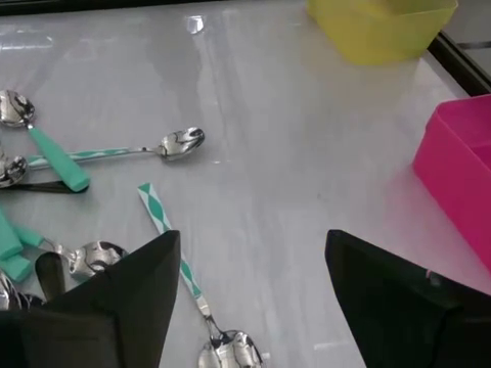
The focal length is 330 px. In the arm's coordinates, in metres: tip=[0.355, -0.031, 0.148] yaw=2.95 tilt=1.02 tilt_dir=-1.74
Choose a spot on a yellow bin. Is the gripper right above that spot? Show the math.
Yellow bin: at (381, 31)
Going straight down, the gripper lands at: (241, 343)
Offset right in the picture ~ 0.177 m
Offset up in the picture ~ 0.336 m
Picture right, in the arm's axes = (cos(yaw), sin(yaw)) = (cos(2.95), sin(2.95)) = (-0.982, 0.190)
Picture up, in the arm's axes = (-sin(yaw), cos(yaw)) = (-0.190, -0.982)
Move = offset right * picture right + offset up * picture up = 0.177 * (-0.982, 0.190) + 0.336 * (-0.190, -0.982) = (-0.238, -0.296) m
Goal = tip + move = (0.355, -0.031) + (-0.238, -0.296) = (0.117, -0.327) m
Distance to move = sqrt((-0.238)**2 + (-0.296)**2) = 0.380 m
Lined up (within 0.02 m)? 0.380 >= 0.02, so no
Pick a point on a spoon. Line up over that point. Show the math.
Spoon: at (183, 141)
Going straight down, the gripper lands at: (241, 343)
Offset right in the picture ~ -0.052 m
Offset up in the picture ~ 0.184 m
Picture right, in the arm's axes = (cos(yaw), sin(yaw)) = (cos(2.95), sin(2.95)) = (-0.982, 0.190)
Picture up, in the arm's axes = (-sin(yaw), cos(yaw)) = (-0.190, -0.982)
Move = offset right * picture right + offset up * picture up = -0.052 * (-0.982, 0.190) + 0.184 * (-0.190, -0.982) = (0.016, -0.191) m
Goal = tip + move = (0.355, -0.031) + (0.016, -0.191) = (0.371, -0.222) m
Distance to move = sqrt(0.016**2 + (-0.191)**2) = 0.192 m
Lined up before the move (within 0.02 m)? 0.192 >= 0.02, so no
